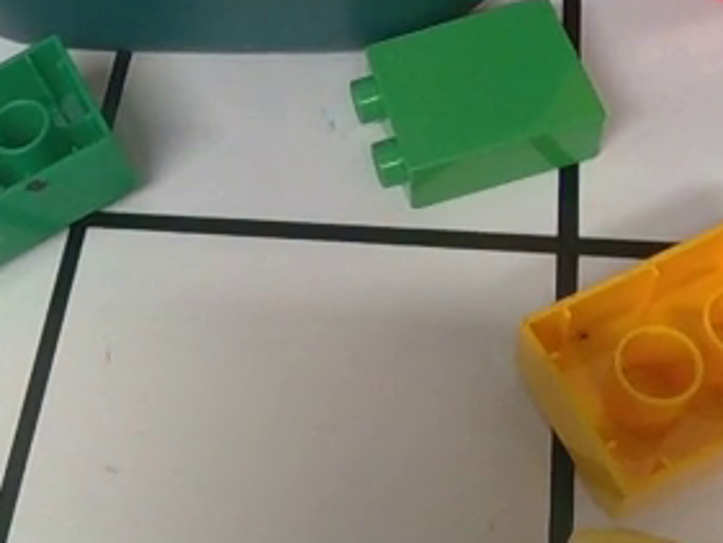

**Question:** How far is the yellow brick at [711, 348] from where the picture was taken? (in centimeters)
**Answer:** 16.5 centimetres

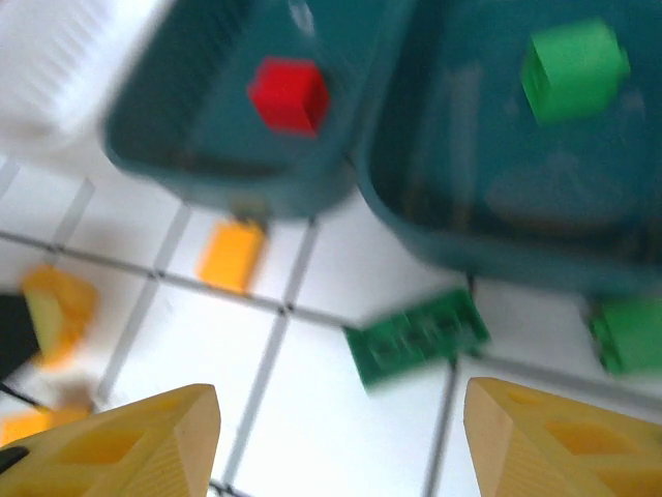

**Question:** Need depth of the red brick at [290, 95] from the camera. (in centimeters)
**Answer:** 26.3 centimetres

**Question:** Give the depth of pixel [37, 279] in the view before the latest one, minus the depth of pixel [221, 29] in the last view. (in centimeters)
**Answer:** -11.7 centimetres

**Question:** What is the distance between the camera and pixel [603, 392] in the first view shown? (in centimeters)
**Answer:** 16.9 centimetres

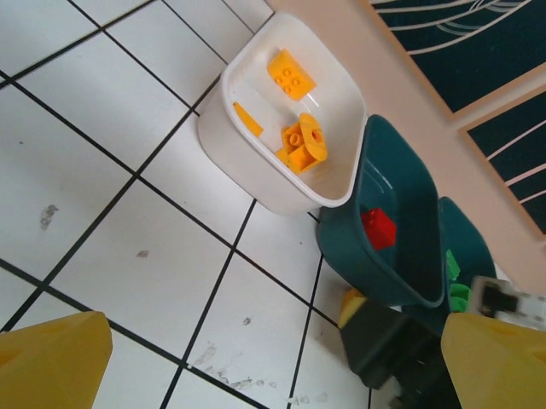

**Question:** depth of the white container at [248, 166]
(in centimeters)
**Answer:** 29.3 centimetres

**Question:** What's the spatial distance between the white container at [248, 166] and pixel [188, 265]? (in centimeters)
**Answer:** 9.7 centimetres

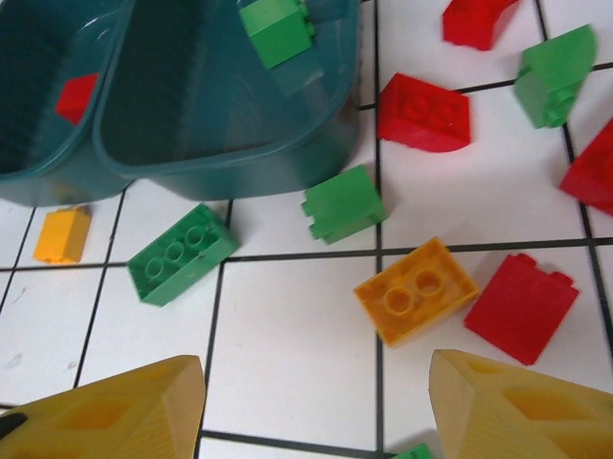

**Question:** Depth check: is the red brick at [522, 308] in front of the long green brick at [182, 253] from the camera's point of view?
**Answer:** yes

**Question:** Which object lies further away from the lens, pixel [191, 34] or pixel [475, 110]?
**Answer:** pixel [191, 34]

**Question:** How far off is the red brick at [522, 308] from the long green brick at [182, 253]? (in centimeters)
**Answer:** 18.2 centimetres

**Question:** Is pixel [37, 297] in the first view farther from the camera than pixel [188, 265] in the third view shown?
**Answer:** no

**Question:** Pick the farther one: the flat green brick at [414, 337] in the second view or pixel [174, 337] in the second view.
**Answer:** pixel [174, 337] in the second view

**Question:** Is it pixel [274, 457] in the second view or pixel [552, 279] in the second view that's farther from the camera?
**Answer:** pixel [274, 457] in the second view

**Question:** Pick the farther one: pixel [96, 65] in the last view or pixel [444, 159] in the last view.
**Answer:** pixel [96, 65] in the last view

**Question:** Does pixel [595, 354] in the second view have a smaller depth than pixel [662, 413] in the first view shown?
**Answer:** no

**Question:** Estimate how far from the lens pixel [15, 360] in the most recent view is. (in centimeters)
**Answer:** 27.3 centimetres

